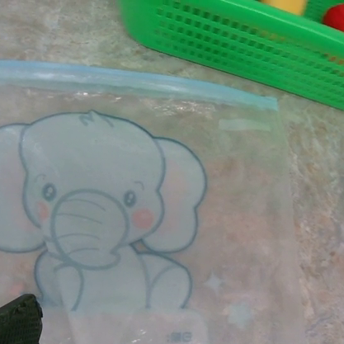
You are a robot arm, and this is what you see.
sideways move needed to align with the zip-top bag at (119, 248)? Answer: Left by 5.4 centimetres.
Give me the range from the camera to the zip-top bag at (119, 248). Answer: 23.3 centimetres.
